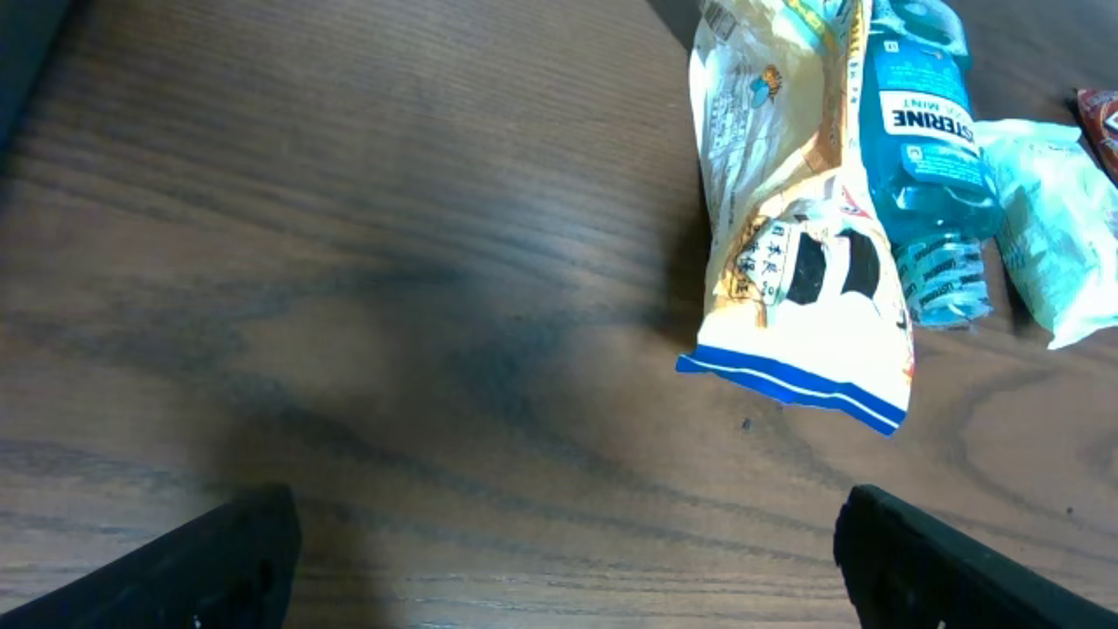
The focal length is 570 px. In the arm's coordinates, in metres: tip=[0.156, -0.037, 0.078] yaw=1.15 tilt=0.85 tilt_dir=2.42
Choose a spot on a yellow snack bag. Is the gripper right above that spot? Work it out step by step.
Yellow snack bag: pixel (795, 228)
Going straight down, the gripper lands at: (464, 517)
Error right in the picture ≈ 0.080 m
Error up in the picture ≈ 0.079 m
Picture right, in the arm's axes = (cos(yaw), sin(yaw)) = (cos(1.15), sin(1.15)) = (0.408, 0.913)
Picture up, in the arm's axes = (-sin(yaw), cos(yaw)) = (-0.913, 0.408)
Move = error right × picture right + error up × picture up = 0.080 × (0.408, 0.913) + 0.079 × (-0.913, 0.408) = (-0.039, 0.105) m
New position = tip + move = (0.156, -0.037) + (-0.039, 0.105) = (0.117, 0.068) m
Distance to move = √((-0.039)² + 0.105²) = 0.112 m
Lined up (within 0.02 m)? 0.112 ≥ 0.02, so no
